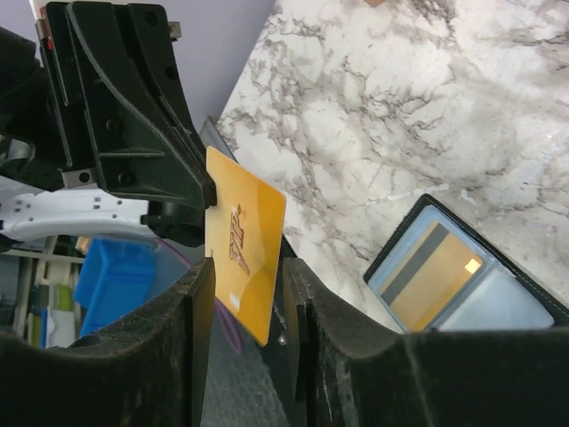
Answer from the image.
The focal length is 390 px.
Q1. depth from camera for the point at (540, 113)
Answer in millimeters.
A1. 288 millimeters.

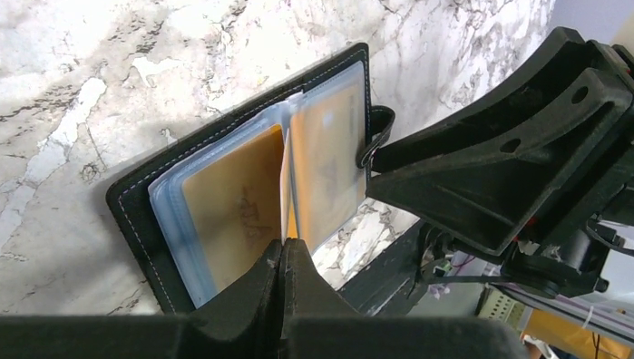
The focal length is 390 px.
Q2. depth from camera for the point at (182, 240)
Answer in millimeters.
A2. 147 millimeters.

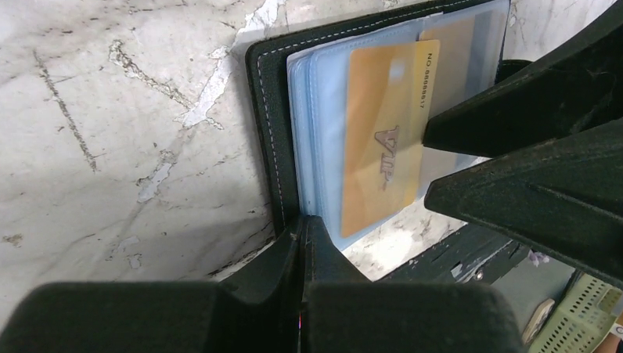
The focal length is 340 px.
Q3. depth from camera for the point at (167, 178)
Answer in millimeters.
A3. 111 millimeters.

